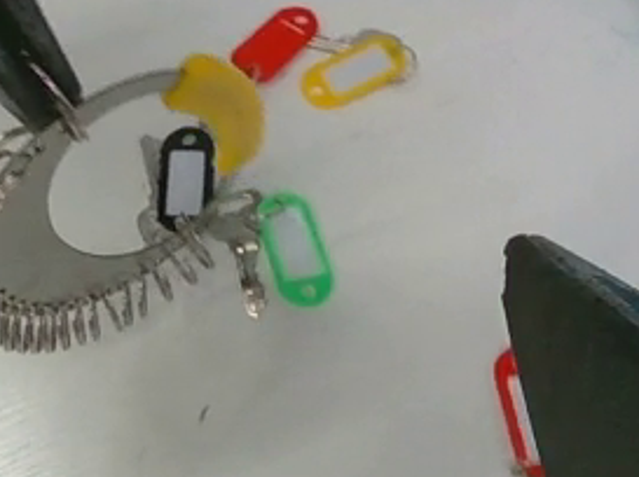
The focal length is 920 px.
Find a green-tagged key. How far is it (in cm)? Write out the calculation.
Pixel: (293, 246)
Edge pixels: (277, 196), (313, 304)
Size in the image = √((313 − 277)² + (304 − 196)²) = 114 px
Physical size ≈ 4.6 cm
Distance from the camera = focal length × physical size / size in the image = 920 × 4.6 / 114 = 37.1 cm
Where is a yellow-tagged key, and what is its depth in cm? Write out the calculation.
Pixel: (378, 59)
Edge pixels: (306, 93), (405, 47)
Size in the image = √((405 − 306)² + (93 − 47)²) = 109 px
Physical size ≈ 4.9 cm
Distance from the camera = focal length × physical size / size in the image = 920 × 4.9 / 109 = 41.4 cm
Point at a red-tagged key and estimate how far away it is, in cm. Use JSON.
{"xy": [284, 36], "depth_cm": 40.3}
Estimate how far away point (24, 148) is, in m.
0.213
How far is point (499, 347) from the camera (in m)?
0.338
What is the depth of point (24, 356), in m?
0.334
